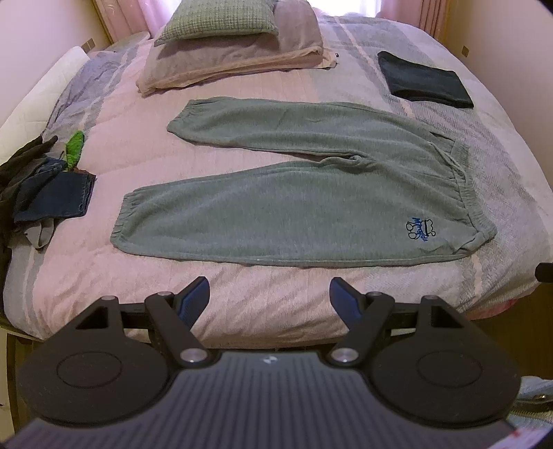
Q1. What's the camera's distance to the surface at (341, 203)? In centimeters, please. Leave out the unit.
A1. 50.6

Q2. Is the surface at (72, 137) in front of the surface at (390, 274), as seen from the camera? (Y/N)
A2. N

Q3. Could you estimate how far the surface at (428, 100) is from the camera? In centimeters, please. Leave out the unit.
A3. 67.6

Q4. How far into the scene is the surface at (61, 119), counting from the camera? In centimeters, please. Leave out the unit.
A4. 87.1

